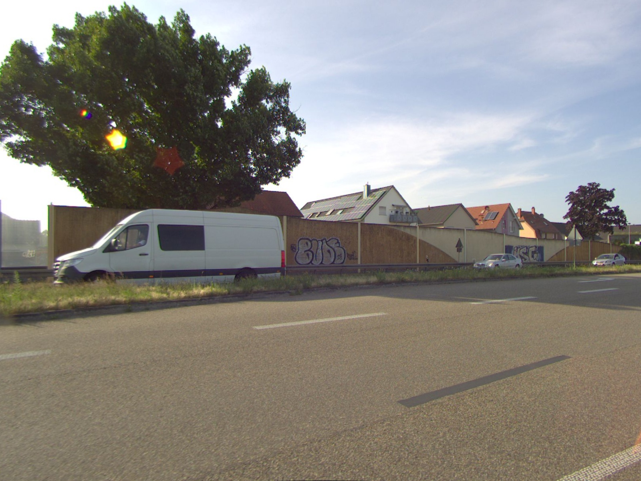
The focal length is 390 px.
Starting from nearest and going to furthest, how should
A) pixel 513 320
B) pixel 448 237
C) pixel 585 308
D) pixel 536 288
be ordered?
pixel 513 320 → pixel 585 308 → pixel 536 288 → pixel 448 237

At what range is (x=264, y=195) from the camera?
50421 millimetres

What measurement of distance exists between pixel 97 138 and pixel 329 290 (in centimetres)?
1931

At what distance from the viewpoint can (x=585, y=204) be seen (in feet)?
197

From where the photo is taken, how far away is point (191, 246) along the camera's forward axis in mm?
12368

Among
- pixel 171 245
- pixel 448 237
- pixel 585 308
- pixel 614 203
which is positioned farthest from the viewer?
pixel 614 203

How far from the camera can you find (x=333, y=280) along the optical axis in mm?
12562

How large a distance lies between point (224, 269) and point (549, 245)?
4159cm

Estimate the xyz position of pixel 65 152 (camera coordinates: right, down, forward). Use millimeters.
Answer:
(-12038, -3971, 18841)

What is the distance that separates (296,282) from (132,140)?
13.9 meters

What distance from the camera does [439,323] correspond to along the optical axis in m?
7.21

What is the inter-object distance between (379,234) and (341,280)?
56.2ft

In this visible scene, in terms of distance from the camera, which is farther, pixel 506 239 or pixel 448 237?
pixel 506 239

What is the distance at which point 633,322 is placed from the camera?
7675mm

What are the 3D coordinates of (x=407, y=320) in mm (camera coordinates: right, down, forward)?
(1622, 1433, 7289)

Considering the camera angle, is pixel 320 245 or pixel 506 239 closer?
pixel 320 245

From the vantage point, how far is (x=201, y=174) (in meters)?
25.0

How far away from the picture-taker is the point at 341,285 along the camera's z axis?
41.0ft

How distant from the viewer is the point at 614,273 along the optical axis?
68.1 ft

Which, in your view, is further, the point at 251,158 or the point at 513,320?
the point at 251,158

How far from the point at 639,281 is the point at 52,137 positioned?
27.4 meters

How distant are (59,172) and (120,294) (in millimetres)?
18397

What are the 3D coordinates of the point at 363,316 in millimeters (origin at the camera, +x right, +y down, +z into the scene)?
(855, 1426, 7683)
